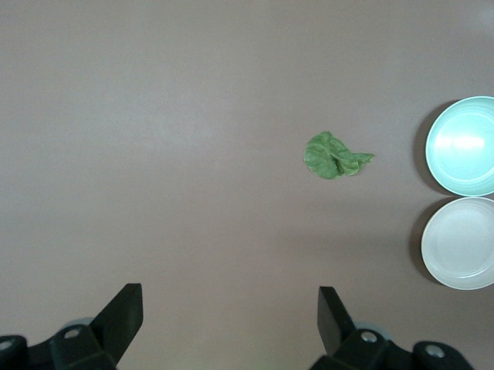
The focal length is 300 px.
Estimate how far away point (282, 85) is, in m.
0.612
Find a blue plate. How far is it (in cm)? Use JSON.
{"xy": [460, 139], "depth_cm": 61.0}
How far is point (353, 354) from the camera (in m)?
0.094
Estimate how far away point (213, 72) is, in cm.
61.2
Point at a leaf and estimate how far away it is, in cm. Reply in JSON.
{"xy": [328, 158], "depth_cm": 62.5}
